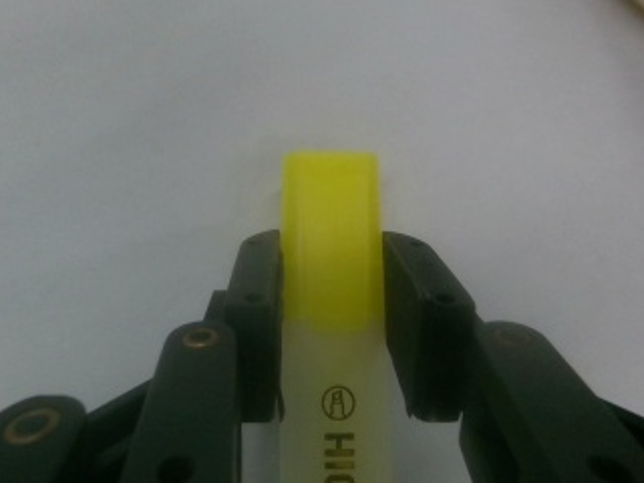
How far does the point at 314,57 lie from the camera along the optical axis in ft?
0.433

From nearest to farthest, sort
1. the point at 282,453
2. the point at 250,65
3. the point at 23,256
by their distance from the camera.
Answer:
the point at 282,453
the point at 23,256
the point at 250,65

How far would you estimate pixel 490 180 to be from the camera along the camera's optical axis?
5.26 inches

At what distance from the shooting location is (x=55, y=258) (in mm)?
109

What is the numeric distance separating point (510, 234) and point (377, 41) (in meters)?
0.071

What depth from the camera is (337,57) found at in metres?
0.133

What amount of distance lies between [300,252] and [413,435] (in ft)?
0.197

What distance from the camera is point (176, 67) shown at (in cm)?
12.4

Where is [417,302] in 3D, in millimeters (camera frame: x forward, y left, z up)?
(73, -15, -10)

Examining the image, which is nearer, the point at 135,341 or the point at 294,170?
the point at 294,170

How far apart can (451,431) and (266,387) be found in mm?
66

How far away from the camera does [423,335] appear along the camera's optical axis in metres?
0.072

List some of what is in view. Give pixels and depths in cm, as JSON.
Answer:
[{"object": "yellow highlighter", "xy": [331, 230], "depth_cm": 8.6}]

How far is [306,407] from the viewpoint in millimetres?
82

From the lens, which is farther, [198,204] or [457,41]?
[457,41]

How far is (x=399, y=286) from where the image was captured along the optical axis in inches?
3.22

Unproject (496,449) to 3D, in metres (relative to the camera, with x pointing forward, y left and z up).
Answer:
(0.064, -0.025, -0.030)

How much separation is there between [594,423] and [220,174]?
9.9 centimetres
